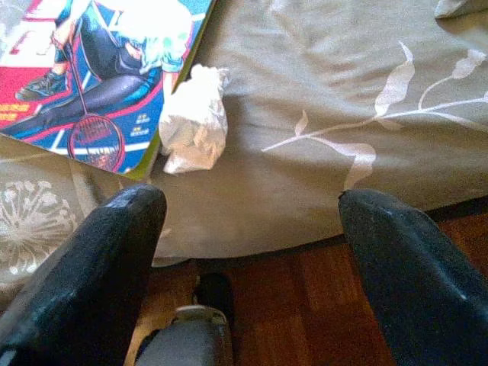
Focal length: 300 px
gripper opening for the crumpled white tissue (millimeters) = 41
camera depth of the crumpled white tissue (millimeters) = 177
